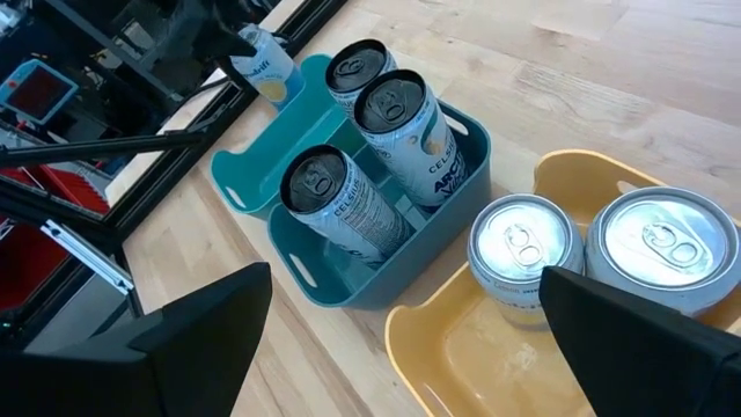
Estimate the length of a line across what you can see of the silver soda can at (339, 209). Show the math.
True span ≈ 5.2 cm
Opposite edges: (318, 232), (369, 180)
Span in the image = √((369 − 318)² + (232 − 180)²) = 73 px
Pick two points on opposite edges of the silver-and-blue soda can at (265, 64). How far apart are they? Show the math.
True span ≈ 6.4 cm
Opposite edges: (249, 82), (282, 48)
Span in the image = √((282 − 249)² + (82 − 48)²) = 47 px
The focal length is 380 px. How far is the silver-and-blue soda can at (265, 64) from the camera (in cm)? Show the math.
Depth = focal length × true span / span in the image = 380 × 6.4 / 47 = 51.7 cm
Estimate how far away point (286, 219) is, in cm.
38.7
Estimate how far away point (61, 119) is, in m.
2.383
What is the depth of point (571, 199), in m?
0.298
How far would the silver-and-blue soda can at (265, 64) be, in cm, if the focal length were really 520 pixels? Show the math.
Depth = focal length × true span / span in the image = 520 × 6.4 / 47 = 70.8 cm
